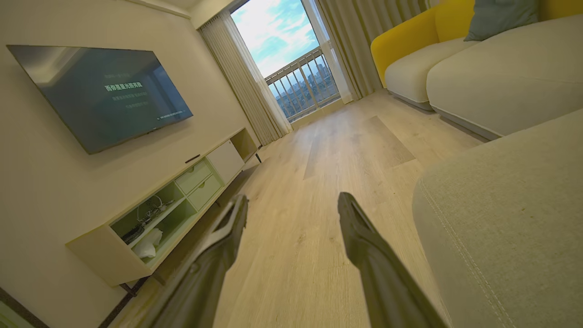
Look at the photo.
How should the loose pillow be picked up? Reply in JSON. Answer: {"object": "pillow", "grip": "gentle pinch on an edge or corner", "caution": "it is soft and will deform"}
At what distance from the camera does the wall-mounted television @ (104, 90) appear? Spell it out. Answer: One hundred fifty-nine centimetres.
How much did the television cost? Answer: The photo can't show what the television cost.
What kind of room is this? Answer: A living room
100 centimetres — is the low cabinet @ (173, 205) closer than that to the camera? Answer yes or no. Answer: No.
